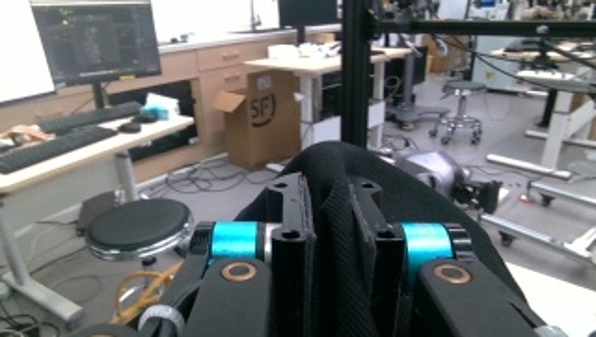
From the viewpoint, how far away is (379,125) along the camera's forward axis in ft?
10.12

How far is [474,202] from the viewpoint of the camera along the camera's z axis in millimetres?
2080

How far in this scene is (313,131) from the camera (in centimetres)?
249.7

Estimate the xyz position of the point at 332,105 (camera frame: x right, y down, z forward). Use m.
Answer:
(0.263, -0.489, 3.194)

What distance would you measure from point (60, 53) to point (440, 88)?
4058mm

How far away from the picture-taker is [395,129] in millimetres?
3660

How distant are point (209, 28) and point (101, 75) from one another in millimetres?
1720

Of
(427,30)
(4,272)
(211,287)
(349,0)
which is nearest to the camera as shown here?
(211,287)

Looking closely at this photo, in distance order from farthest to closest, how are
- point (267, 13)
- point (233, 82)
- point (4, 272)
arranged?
point (267, 13)
point (233, 82)
point (4, 272)

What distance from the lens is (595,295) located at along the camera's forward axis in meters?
0.66

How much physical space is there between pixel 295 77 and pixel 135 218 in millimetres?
1913

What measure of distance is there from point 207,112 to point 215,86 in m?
0.20

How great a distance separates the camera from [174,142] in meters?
2.92

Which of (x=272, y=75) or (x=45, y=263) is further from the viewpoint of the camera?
(x=272, y=75)

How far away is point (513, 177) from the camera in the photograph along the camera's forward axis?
2.62m

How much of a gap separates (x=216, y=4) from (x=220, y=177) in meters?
1.48

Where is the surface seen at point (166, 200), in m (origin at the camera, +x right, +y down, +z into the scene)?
(-0.449, 0.109, 1.359)

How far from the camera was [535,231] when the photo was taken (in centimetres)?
188.4

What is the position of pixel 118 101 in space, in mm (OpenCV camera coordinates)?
(-1099, -409, 2442)

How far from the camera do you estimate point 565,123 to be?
8.318ft

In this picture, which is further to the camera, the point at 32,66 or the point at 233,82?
the point at 233,82

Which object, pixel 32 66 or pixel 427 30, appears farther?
pixel 32 66

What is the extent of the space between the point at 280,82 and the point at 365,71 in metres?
1.43
